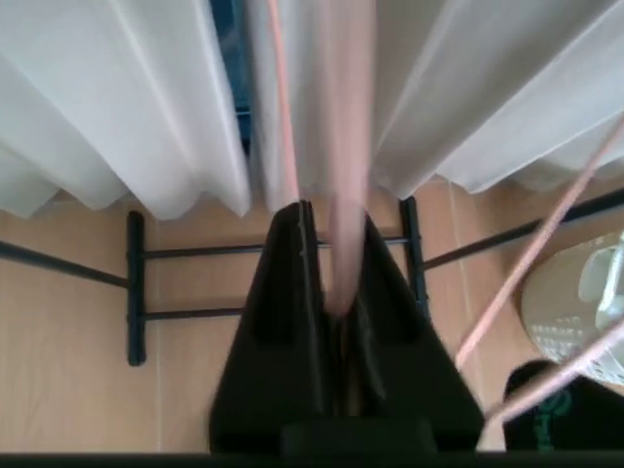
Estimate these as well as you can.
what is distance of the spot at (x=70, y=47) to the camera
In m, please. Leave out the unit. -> 0.481
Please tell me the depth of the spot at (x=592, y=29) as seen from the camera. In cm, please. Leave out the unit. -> 51.8
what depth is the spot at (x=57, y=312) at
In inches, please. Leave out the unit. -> 43.6
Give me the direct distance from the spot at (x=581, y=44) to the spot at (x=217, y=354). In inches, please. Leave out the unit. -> 39.1
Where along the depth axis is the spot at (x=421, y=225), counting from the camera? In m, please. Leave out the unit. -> 1.246
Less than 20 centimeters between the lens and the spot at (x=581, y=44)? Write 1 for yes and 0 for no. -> 0
